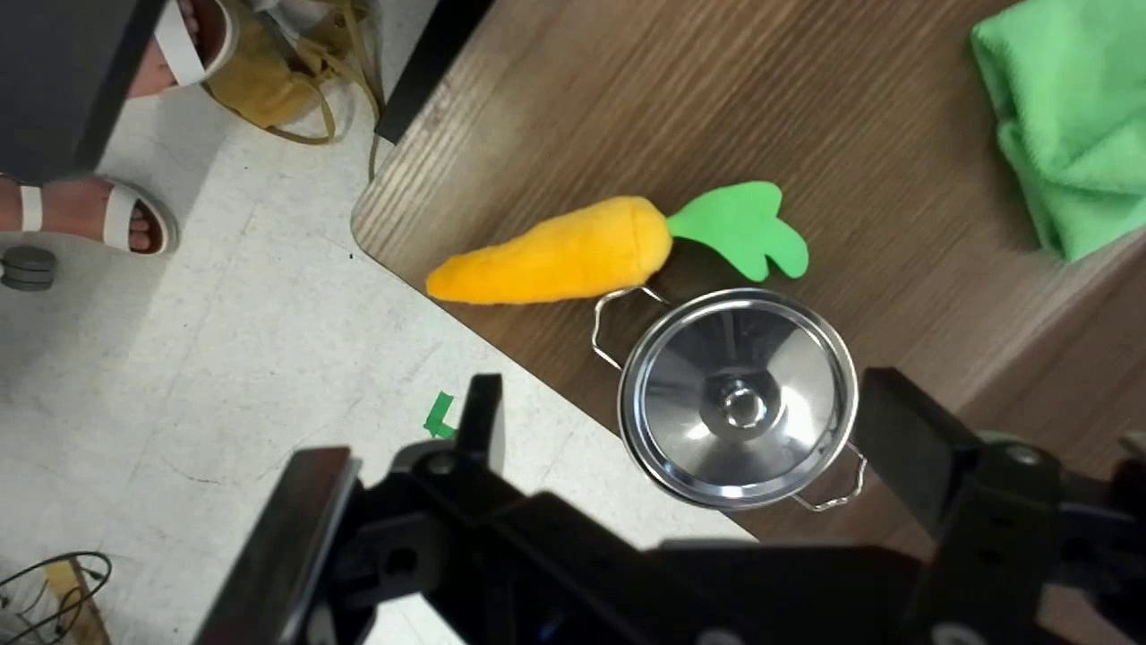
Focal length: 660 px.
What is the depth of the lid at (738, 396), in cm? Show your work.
Actual size ≈ 9.9 cm
Edges: (656, 479), (818, 317)
Size in the image = sqrt((818 - 656)^2 + (479 - 317)^2) = 229 px
Depth = focal length * actual size / size in the image = 660 * 9.9 / 229 = 28.5 cm
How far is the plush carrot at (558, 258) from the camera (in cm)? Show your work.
Actual size ≈ 11.1 cm
Edges: (428, 293), (668, 230)
Size in the image = sqrt((668 - 428)^2 + (293 - 230)^2) = 248 px
Depth = focal length * actual size / size in the image = 660 * 11.1 / 248 = 29.5 cm
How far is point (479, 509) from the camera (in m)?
0.10
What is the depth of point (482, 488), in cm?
10.6
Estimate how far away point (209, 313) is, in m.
1.05
